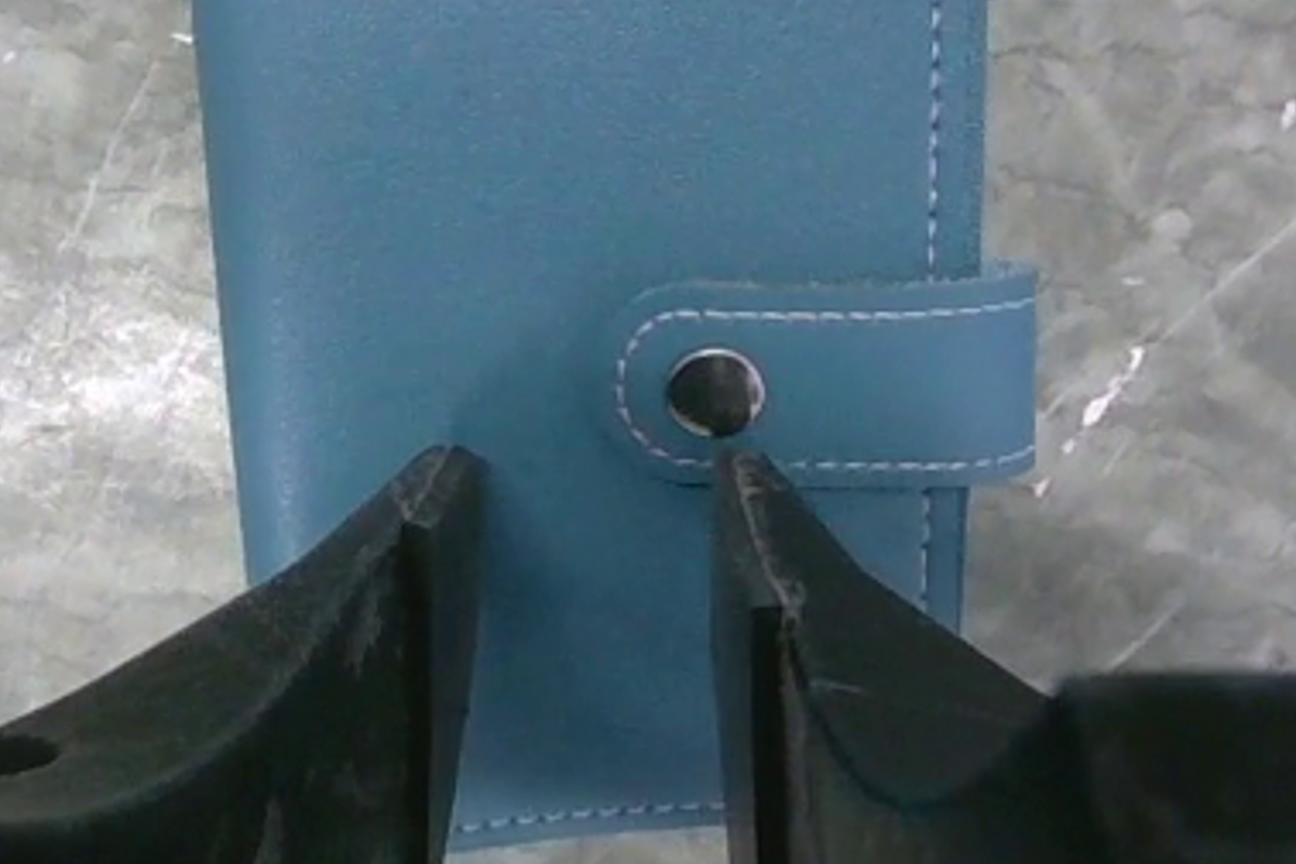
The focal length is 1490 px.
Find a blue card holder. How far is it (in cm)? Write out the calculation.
Pixel: (598, 97)
Endpoints: (225, 361), (1035, 294)
Span in the image = sqrt((1035 - 225)^2 + (361 - 294)^2) = 813 px
Real span: about 8.3 cm
Distance from the camera = focal length * real span / span in the image = 1490 * 8.3 / 813 = 15.2 cm
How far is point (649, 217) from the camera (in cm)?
15.0
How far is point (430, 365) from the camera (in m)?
0.153
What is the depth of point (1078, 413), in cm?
16.9
